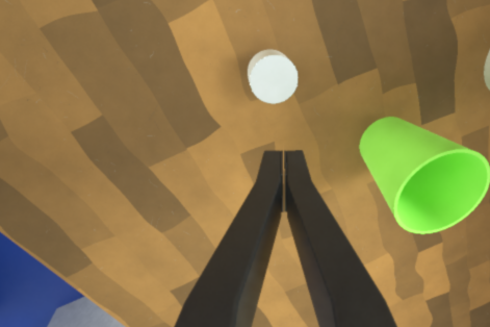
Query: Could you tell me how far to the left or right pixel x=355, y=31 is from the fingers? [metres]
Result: Right by 0.067m
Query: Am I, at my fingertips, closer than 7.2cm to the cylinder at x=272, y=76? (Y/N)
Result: N
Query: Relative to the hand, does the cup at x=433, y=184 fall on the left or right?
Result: Right
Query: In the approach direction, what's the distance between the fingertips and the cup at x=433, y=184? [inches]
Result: 4.7in
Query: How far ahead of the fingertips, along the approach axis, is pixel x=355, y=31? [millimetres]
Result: 162mm
